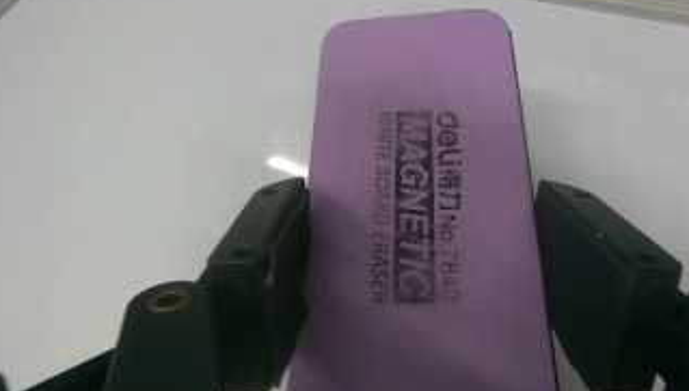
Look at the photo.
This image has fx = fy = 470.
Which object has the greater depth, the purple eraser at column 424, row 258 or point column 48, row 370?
point column 48, row 370
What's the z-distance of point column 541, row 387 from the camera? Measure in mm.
72
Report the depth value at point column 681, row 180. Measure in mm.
139
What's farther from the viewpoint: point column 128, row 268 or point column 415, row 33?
point column 128, row 268
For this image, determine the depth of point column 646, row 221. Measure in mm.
136
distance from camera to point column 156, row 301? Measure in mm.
67
